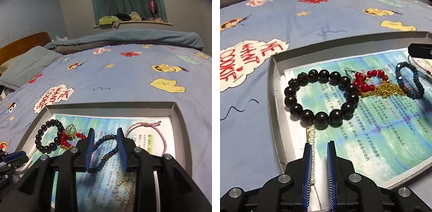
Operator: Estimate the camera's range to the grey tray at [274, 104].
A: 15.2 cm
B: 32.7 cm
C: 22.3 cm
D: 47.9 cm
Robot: A
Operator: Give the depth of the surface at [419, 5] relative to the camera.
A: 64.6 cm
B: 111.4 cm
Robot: A
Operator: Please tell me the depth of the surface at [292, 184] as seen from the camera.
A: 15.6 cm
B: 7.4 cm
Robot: B
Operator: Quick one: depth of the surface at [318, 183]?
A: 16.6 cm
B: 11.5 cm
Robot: B
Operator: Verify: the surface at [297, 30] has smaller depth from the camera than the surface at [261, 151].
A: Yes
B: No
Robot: B
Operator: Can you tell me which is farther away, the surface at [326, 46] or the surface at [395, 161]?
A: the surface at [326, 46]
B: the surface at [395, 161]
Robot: A
